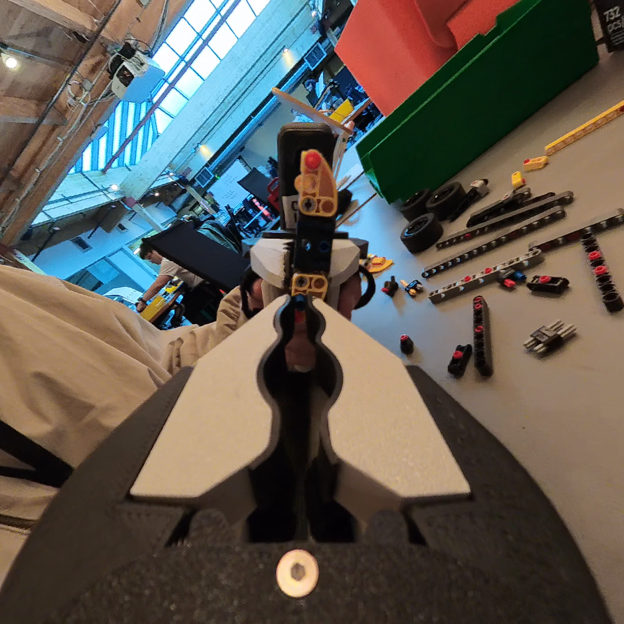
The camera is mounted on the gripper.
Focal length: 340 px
How far does pixel column 539, row 607 lie from the point of view of this shot?

Its depth is about 4.7 centimeters.

Find out if pixel column 148, row 241 is farther than 300 centimeters from the camera
Write 1 for yes and 0 for no.

0

Compare pixel column 483, row 436 with pixel column 287, row 446: which one is closer to the camera?

Should be pixel column 483, row 436.

For pixel column 407, row 190 and pixel column 311, row 339, how much farther from the camera is the first?

By about 38.1 centimeters.

Guess how far pixel column 254, row 221 is from the lens.

Looks like 502.7 centimeters.

Give the 3D distance separating pixel column 254, row 221 and pixel column 483, row 436.

Looks like 519.2 centimeters.

